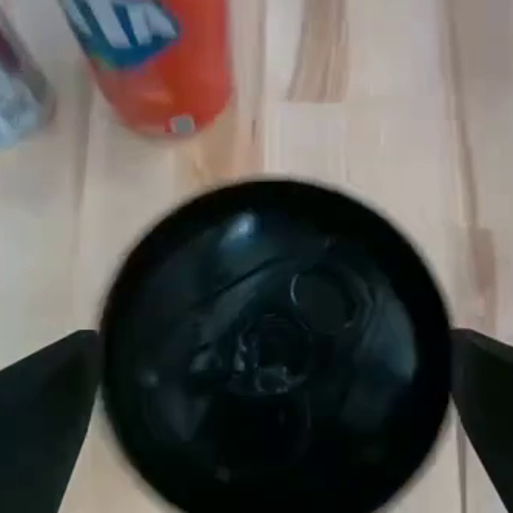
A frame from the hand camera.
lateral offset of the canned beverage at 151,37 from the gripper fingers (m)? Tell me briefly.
Just about 0.039 meters left.
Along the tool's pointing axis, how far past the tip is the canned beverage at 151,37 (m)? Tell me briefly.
About 0.089 meters.
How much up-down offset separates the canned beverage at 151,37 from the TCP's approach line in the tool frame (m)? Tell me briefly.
You need 0.070 meters up.
